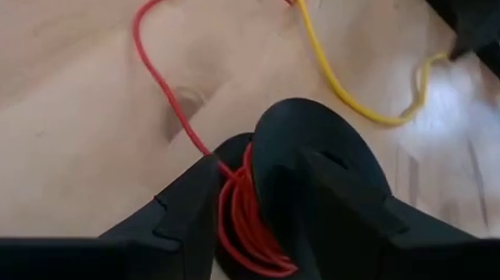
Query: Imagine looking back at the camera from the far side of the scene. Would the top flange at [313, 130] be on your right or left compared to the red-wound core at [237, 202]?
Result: left
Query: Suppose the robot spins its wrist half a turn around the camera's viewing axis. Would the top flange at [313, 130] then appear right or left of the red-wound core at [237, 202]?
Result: left
